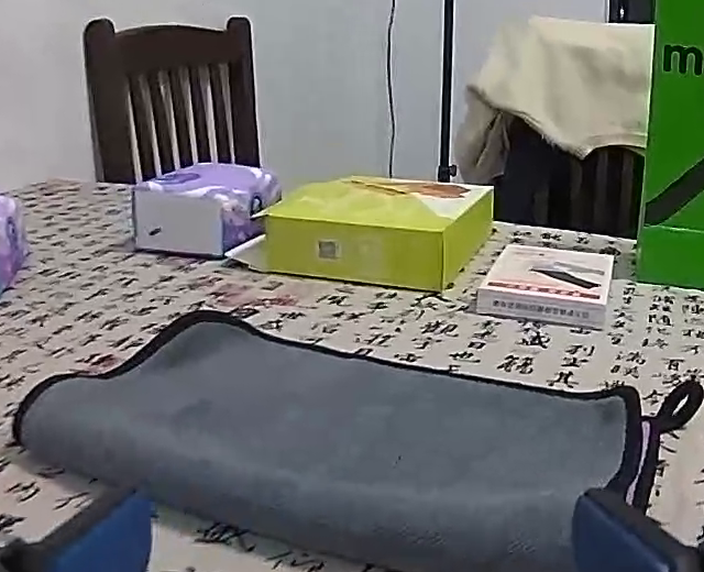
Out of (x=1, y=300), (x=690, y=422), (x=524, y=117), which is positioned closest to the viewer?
(x=690, y=422)

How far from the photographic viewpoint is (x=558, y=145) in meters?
1.51

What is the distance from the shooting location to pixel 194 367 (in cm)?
48.1

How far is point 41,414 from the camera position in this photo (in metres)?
0.39

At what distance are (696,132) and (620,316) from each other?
0.18 m

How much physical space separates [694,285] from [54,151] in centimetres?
91.9

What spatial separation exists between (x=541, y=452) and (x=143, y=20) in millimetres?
1146

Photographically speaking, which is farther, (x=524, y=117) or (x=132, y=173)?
(x=524, y=117)

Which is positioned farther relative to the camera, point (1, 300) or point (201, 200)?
point (201, 200)

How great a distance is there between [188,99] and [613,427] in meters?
1.15

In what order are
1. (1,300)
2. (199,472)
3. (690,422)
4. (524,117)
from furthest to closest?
1. (524,117)
2. (1,300)
3. (690,422)
4. (199,472)

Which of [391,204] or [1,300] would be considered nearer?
[1,300]

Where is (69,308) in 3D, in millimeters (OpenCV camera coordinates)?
(-221, 17, 615)

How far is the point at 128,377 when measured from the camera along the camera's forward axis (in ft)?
1.51

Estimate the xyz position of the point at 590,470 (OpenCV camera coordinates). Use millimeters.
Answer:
(108, 83, 353)

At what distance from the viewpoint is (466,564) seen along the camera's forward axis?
0.30 metres

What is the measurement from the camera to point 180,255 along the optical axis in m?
0.76

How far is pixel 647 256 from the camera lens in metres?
0.70

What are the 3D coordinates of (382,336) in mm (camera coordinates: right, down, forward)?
(21, 35, 575)

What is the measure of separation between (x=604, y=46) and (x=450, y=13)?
58.9cm

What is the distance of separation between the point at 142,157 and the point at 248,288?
0.72m

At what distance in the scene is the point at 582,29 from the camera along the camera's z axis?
1.50m

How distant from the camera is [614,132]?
4.920ft
